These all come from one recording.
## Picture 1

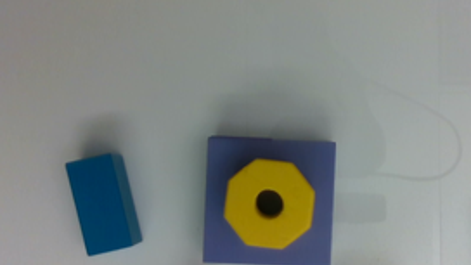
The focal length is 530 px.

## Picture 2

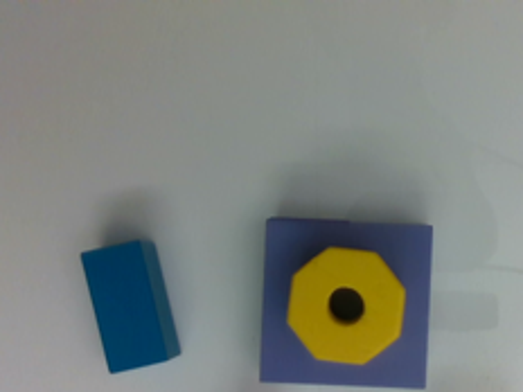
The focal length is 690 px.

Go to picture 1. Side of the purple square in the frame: right.
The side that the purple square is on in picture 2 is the right.
